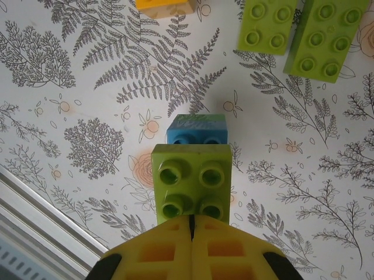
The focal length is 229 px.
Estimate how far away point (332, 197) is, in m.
0.204
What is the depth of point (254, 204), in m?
0.215
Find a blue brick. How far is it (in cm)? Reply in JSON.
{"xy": [197, 130], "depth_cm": 11.7}
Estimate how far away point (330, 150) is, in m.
0.190
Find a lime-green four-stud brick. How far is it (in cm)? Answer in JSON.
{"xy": [193, 183], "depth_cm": 9.6}
